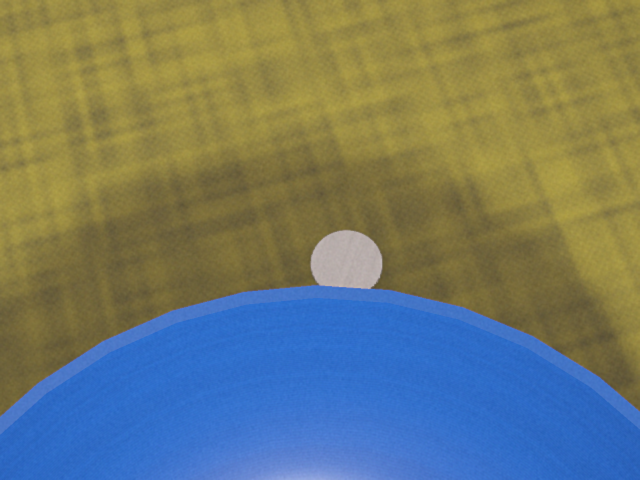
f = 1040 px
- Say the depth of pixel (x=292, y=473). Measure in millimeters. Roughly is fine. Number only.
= 262
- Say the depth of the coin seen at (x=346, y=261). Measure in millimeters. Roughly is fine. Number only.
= 299
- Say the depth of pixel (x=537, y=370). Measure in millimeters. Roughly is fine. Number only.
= 228
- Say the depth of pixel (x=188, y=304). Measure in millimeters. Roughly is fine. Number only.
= 296
